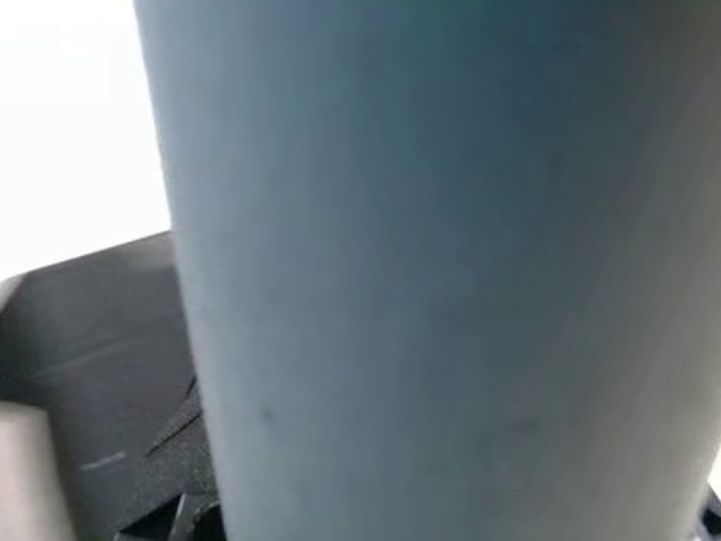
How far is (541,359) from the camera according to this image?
0.05 m

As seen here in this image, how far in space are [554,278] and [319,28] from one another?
2.4 centimetres

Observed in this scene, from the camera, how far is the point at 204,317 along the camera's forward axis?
5.4 cm

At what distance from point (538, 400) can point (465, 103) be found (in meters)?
0.02

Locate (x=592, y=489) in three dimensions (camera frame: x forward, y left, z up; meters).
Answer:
(0.052, -0.020, -0.019)

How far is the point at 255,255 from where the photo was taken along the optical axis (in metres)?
0.05

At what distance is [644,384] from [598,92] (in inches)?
0.96

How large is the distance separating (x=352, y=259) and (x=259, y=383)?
0.02 metres

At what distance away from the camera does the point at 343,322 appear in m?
0.05

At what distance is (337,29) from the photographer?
3.7cm

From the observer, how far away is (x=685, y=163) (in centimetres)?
4.0

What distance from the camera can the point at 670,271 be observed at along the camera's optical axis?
0.04 m

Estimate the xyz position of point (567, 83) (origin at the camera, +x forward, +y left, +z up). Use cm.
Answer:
(3.7, -1.3, 1.2)

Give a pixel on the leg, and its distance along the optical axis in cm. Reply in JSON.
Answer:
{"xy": [457, 278], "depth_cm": 4.3}

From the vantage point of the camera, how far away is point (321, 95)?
39 mm
